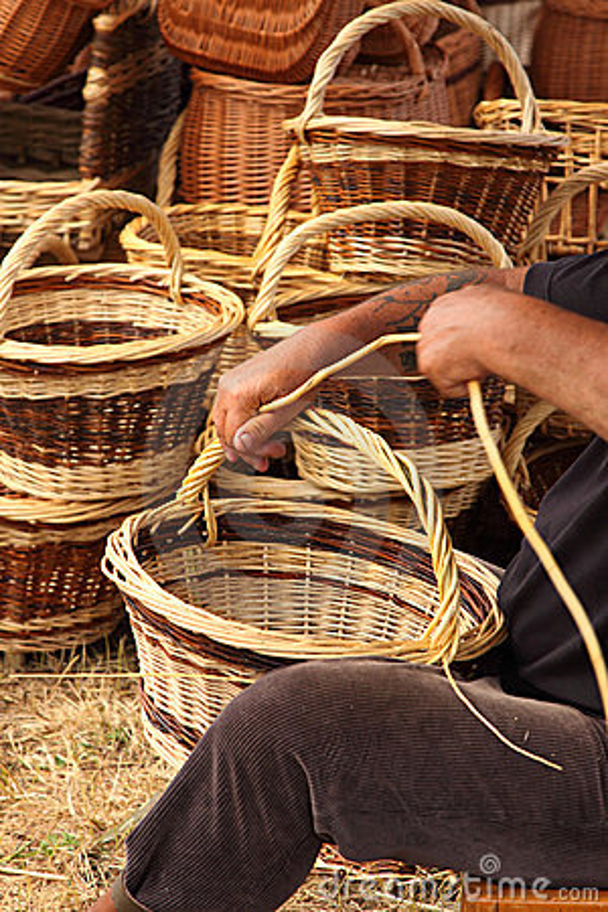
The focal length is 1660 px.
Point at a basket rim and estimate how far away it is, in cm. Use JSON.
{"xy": [236, 631], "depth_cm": 187.6}
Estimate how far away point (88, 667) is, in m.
2.60
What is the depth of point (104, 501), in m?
2.42
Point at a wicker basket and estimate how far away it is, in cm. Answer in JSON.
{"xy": [284, 594], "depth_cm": 234.8}
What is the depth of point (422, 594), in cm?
221.7
